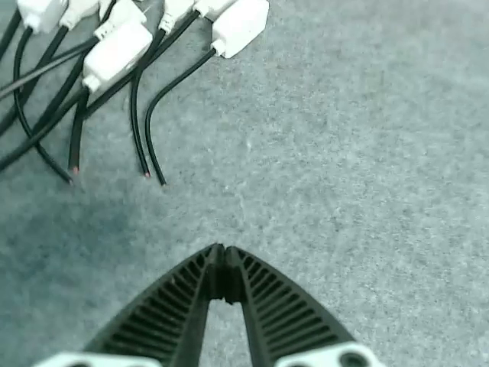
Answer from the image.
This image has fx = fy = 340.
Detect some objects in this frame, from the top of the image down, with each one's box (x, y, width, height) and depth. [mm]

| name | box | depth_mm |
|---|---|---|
| white connector with black cable | [212, 0, 58, 58] | 259 |
| white connector with black cable | [94, 0, 53, 40] | 254 |
| white connector with black cable | [83, 21, 70, 72] | 229 |

